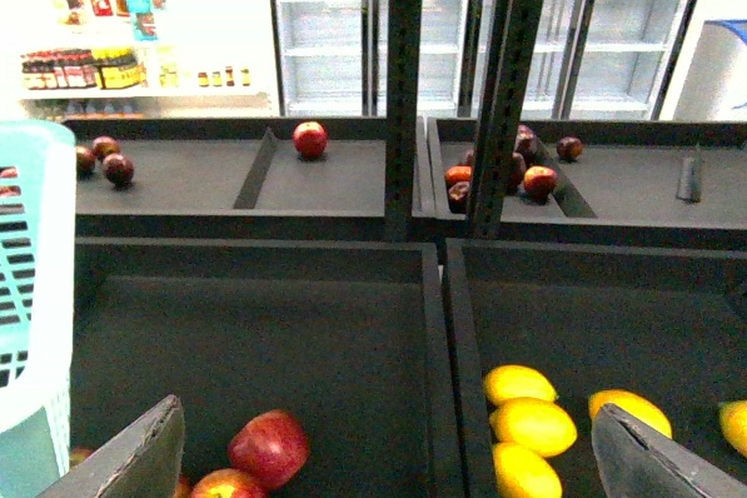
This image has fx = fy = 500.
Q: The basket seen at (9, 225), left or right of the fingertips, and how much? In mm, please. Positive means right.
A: -295
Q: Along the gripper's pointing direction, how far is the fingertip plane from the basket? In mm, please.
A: 319
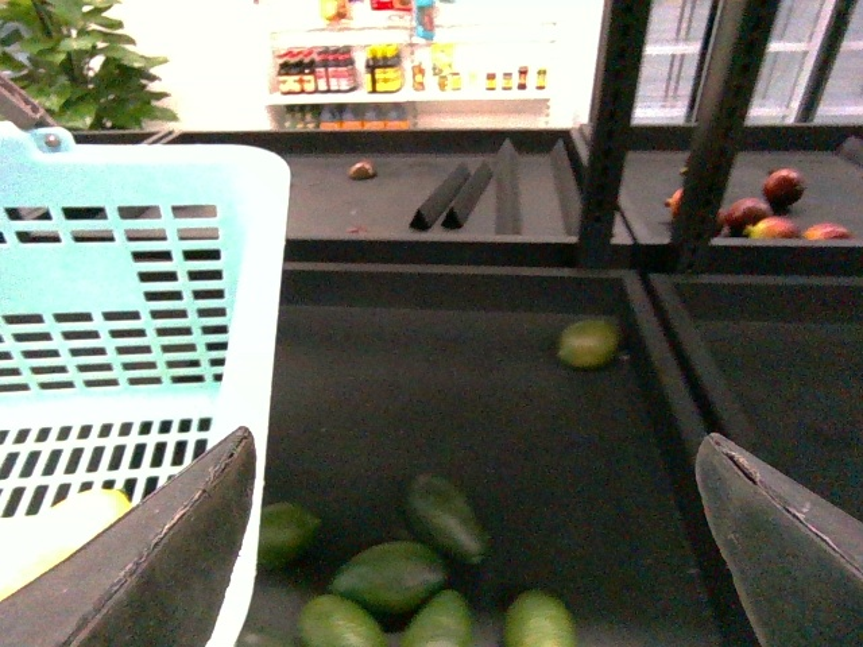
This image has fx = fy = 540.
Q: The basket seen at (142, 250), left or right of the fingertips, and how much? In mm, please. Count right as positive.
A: -189
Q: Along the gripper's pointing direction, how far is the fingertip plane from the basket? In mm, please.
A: 236
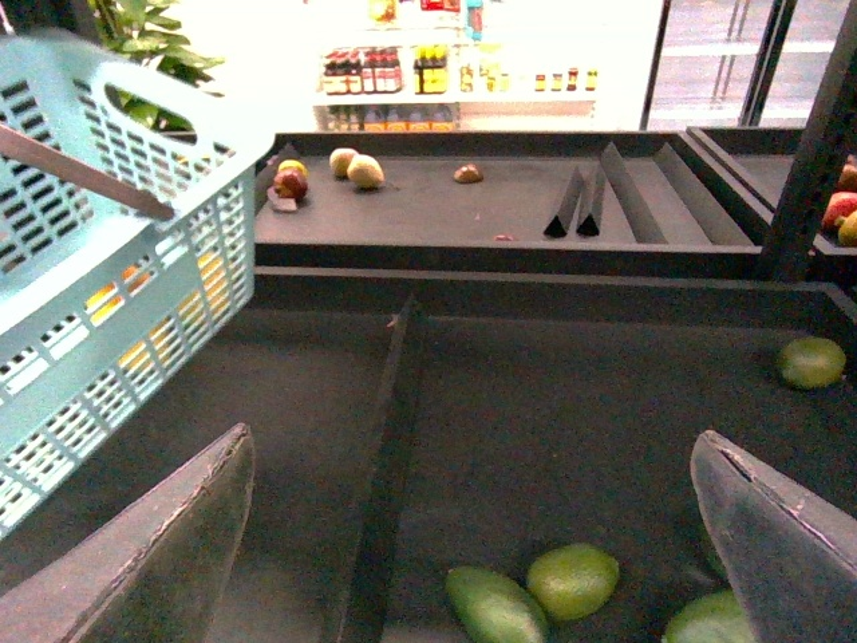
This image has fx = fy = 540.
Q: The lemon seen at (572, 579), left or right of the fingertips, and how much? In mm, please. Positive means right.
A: 112
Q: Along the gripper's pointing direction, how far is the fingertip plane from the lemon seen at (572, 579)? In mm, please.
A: 205
